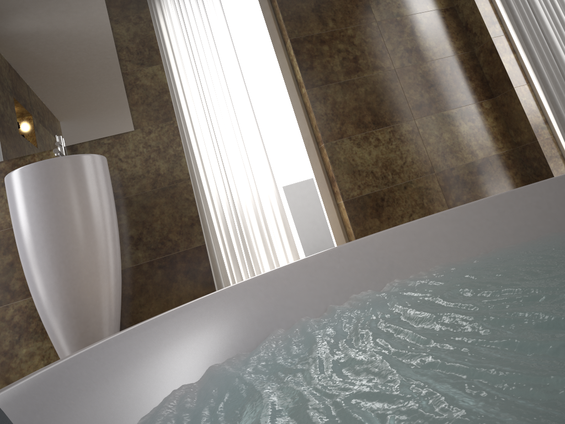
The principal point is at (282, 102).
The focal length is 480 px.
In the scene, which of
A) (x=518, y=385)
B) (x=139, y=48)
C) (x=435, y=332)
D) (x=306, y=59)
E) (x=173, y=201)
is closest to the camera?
(x=518, y=385)

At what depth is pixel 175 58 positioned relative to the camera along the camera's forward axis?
285cm

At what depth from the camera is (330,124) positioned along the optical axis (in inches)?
116

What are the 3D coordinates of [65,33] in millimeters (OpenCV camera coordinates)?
(-1268, -402, 2785)

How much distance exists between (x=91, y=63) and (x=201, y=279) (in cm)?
137

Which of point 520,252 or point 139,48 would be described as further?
point 139,48

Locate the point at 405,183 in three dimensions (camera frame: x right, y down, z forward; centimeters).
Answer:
(75, 50, 291)

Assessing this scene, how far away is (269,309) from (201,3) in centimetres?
222

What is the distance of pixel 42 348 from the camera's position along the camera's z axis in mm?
2282

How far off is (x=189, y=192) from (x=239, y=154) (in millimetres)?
343

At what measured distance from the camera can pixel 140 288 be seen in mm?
2449

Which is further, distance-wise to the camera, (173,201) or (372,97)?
(372,97)

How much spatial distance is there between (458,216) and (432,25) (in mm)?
2162

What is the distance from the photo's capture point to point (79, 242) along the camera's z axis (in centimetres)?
208

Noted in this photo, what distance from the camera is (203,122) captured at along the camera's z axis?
108 inches

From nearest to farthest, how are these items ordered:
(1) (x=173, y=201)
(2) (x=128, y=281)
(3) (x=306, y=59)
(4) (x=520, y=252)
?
(4) (x=520, y=252) → (2) (x=128, y=281) → (1) (x=173, y=201) → (3) (x=306, y=59)

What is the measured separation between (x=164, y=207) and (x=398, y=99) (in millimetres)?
1587

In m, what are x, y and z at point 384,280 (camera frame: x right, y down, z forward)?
(0.27, 0.48, 1.28)

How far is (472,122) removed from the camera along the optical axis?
10.3ft

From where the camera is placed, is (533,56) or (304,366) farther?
(533,56)

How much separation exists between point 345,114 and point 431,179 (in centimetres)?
67

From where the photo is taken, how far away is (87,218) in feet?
6.99

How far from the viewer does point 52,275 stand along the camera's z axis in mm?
2027
